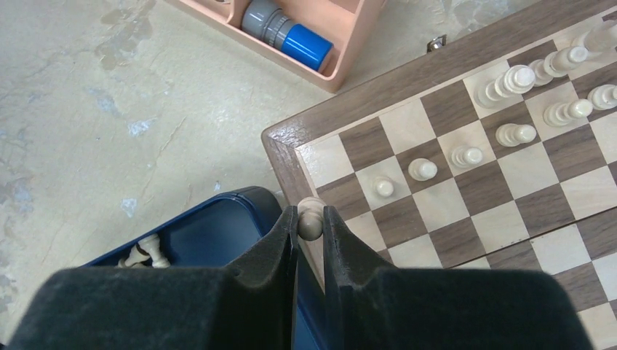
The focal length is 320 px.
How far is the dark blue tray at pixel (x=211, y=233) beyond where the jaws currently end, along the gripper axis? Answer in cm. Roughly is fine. 5
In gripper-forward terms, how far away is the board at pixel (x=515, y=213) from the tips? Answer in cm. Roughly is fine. 3
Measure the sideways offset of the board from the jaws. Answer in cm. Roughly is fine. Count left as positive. -14
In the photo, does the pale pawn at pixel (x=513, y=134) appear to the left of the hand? no
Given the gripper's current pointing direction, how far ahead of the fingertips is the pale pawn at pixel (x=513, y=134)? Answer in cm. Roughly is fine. 6
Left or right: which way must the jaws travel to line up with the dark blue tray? left
